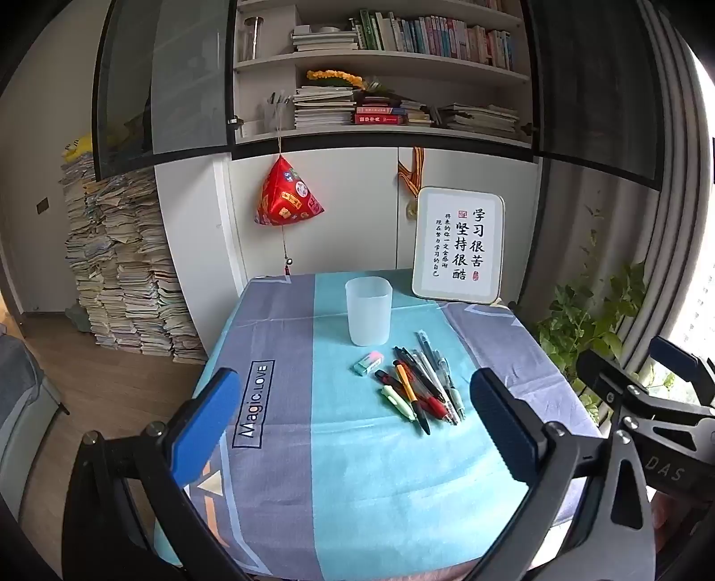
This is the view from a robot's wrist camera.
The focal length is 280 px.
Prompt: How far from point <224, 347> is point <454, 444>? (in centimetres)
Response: My estimate is 39.3 cm.

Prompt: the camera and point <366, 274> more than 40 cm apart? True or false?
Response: True

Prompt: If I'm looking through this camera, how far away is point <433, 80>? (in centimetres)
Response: Estimated at 83.5 cm.

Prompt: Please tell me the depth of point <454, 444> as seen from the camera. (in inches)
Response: 10.9 in or so.

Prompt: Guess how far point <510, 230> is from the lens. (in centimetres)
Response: 86.2 cm, roughly.

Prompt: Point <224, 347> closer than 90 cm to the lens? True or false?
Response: True

